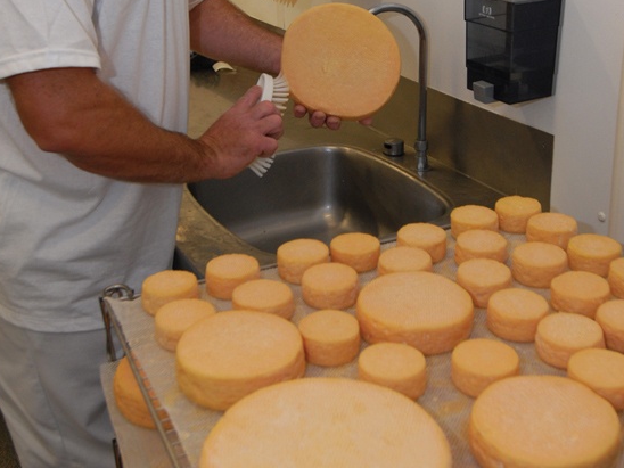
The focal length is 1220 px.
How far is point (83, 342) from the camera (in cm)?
206.7
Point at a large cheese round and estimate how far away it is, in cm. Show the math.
Position in the image: (237, 356)
Opposite edges: (177, 374), (302, 338)
Size in pixels = √((302 − 177)² + (374 − 338)²) = 130 px
Actual size ≈ 16.6 cm
Distance = focal length × actual size / size in pixels = 1220 × 16.6 / 130 = 155.8 cm
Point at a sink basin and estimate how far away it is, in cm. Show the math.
Position in the image: (320, 198)
Opposite edges: (197, 200), (441, 194)
Size in pixels = √((441 − 197)² + (200 − 194)²) = 244 px
Actual size ≈ 51.3 cm
Distance = focal length × actual size / size in pixels = 1220 × 51.3 / 244 = 256.5 cm
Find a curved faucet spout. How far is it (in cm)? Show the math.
Position in the image: (421, 78)
Opposite edges: (403, 5), (428, 169)
Size in pixels = √((428 − 403)² + (169 − 5)²) = 166 px
Actual size ≈ 33.0 cm
Distance = focal length × actual size / size in pixels = 1220 × 33.0 / 166 = 242.5 cm
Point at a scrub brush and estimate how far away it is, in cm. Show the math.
Position in the image: (279, 100)
Opposite edges: (260, 177), (280, 72)
Size in pixels = √((280 − 260)² + (177 − 72)²) = 107 px
Actual size ≈ 17.7 cm
Distance = focal length × actual size / size in pixels = 1220 × 17.7 / 107 = 201.8 cm
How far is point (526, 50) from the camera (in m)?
2.023
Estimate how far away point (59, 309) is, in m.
2.030
